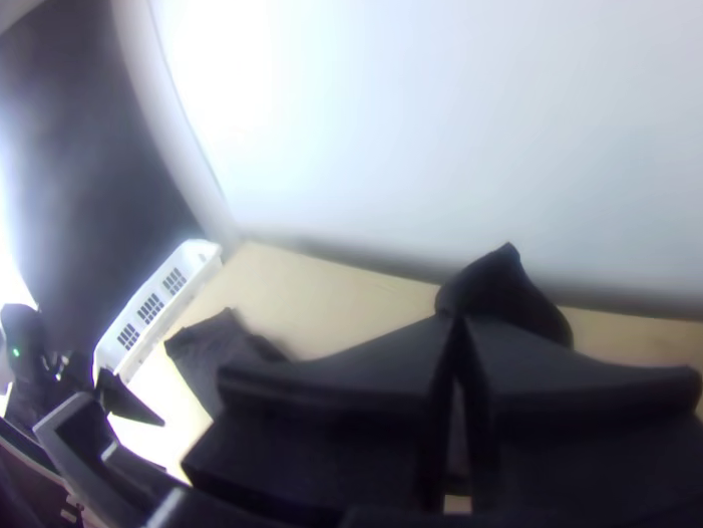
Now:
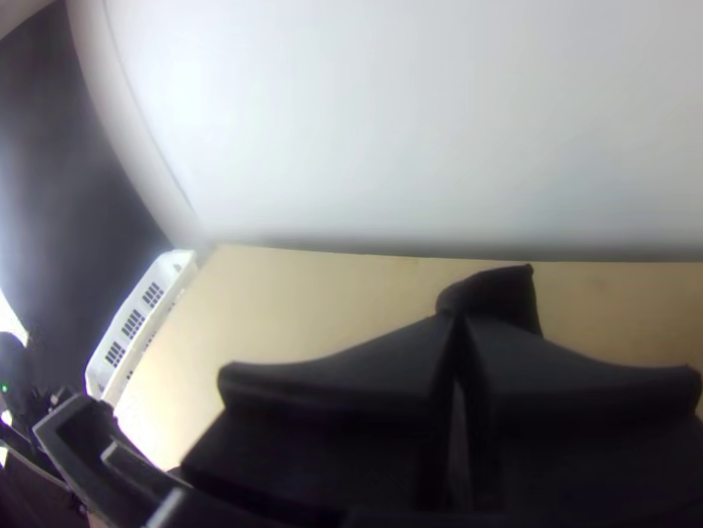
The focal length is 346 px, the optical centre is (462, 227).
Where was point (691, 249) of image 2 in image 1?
out of view
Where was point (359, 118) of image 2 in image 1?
[410, 125]
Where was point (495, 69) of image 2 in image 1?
[574, 87]
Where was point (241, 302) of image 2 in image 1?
[262, 310]
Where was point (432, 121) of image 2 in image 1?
[494, 138]
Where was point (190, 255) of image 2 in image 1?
[215, 248]
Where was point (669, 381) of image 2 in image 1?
on the gripper
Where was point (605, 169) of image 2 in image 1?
[679, 212]
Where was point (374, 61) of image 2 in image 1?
[432, 62]
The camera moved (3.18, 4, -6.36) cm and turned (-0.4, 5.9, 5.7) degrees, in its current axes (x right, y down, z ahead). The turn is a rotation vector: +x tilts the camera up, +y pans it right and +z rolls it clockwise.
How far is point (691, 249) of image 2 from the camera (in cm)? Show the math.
Same point in image 1: out of view, so can't triangulate
Depth: about 56.4 cm
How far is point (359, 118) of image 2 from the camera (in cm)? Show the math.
Same point in image 1: (410, 125)
Lens distortion: too large to triangulate
Depth: about 56.5 cm
